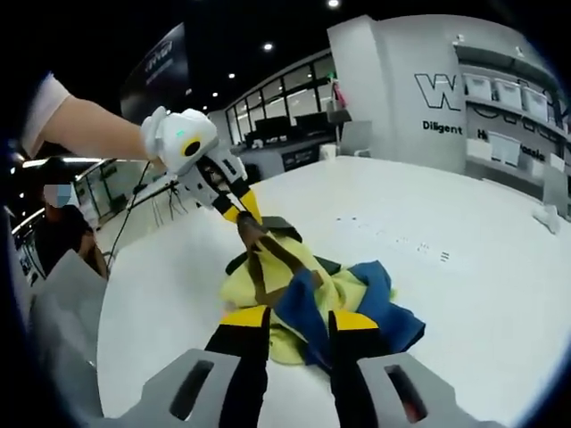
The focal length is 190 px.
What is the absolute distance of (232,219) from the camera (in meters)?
0.240

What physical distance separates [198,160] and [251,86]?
577.4 cm

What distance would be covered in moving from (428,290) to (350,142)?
2350 millimetres

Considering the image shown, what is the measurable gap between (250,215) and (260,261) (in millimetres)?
64

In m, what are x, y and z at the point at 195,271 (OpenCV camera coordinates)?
(-0.191, 0.092, 0.317)

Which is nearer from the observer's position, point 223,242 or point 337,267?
point 337,267

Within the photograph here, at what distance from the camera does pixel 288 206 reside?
0.502 m

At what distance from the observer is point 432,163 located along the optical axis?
1850 millimetres

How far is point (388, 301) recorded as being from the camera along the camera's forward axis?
157 mm

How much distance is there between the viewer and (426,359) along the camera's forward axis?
0.120 m

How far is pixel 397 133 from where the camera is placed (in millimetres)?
2036

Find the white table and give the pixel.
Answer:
[464,295]

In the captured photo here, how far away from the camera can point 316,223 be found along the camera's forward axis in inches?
15.80

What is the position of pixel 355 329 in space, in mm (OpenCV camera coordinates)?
(28, 51, 77)

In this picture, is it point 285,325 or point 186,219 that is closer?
point 285,325

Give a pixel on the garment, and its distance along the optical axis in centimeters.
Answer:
[308,290], 13.9 centimeters

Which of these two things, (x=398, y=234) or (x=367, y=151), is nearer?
(x=398, y=234)

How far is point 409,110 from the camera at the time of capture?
5.756ft

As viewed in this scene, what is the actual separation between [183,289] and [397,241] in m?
0.388
